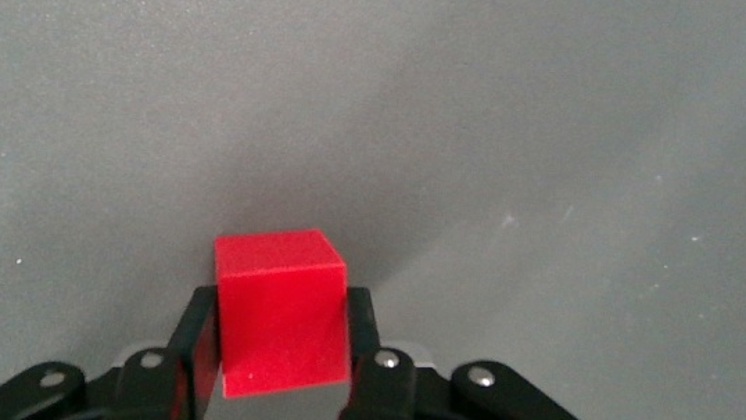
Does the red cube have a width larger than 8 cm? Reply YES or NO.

NO

